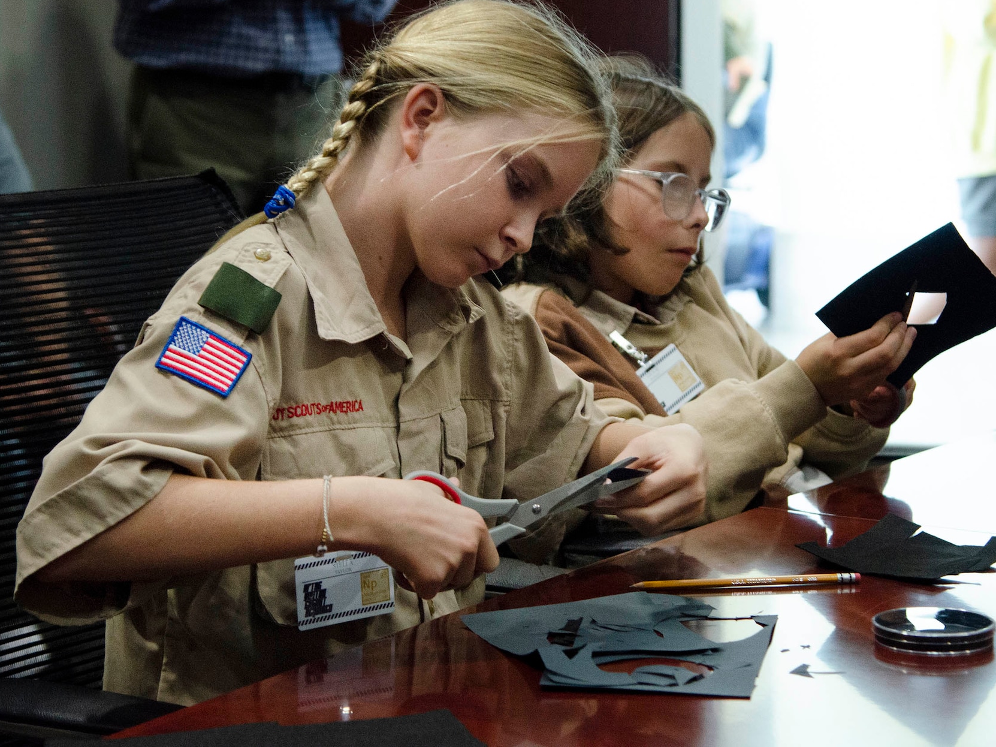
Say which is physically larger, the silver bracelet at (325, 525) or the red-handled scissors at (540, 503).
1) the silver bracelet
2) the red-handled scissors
2
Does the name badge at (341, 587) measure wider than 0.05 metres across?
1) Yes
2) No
1
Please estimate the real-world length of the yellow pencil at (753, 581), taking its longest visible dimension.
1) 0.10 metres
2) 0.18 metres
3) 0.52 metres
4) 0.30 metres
2
